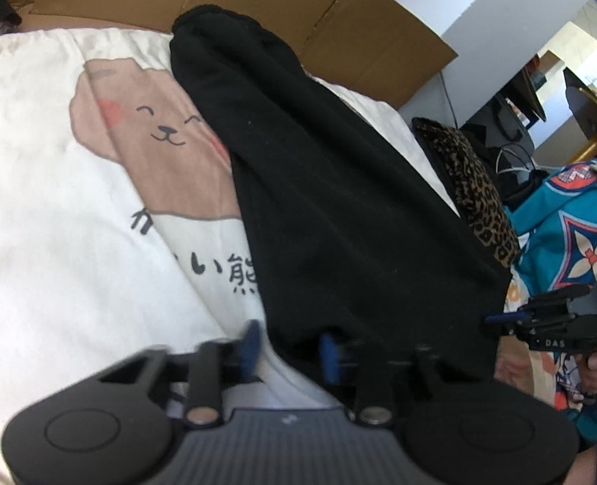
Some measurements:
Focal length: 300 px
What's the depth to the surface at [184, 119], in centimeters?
Approximately 19.7cm.
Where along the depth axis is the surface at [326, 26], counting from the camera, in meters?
Close to 0.359m.
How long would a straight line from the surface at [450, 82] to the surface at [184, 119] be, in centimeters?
~54.8cm
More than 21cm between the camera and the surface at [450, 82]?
yep
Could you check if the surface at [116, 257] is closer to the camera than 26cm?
yep
